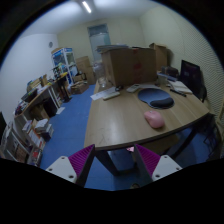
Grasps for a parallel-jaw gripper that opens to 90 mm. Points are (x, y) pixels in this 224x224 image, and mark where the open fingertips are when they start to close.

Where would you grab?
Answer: [[150, 128], [165, 123]]

